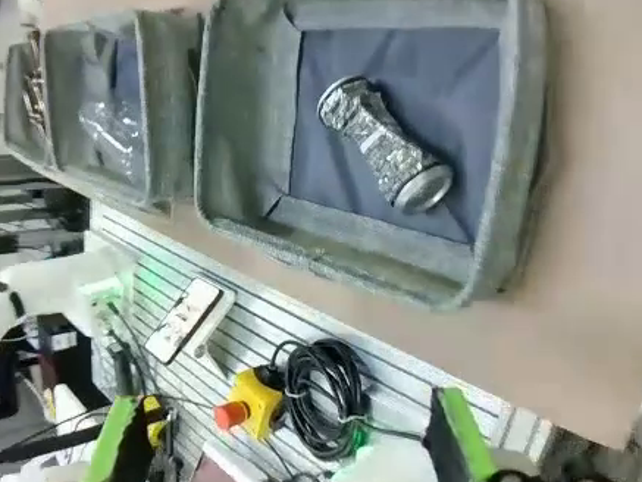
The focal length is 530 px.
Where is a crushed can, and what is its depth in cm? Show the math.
Location: (387, 141)
Edges: (328, 88), (437, 204)
Size in the image = √((437 - 328)² + (204 - 88)²) = 159 px
Real size ≈ 12.1 cm
Depth = focal length × real size / size in the image = 530 × 12.1 / 159 = 40.3 cm
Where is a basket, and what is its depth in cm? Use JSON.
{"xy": [249, 109], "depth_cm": 49.9}
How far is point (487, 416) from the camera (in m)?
0.537
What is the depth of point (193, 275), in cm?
90.5
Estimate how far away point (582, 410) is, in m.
0.328
